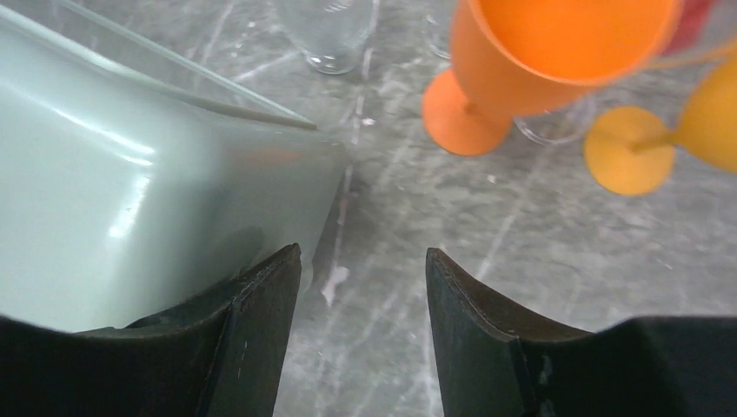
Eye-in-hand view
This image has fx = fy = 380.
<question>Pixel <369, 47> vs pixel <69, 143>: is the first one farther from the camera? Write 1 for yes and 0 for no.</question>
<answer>1</answer>
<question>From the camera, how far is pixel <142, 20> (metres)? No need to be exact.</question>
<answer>0.31 m</answer>
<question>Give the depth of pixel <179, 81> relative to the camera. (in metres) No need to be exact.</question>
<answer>0.31 m</answer>
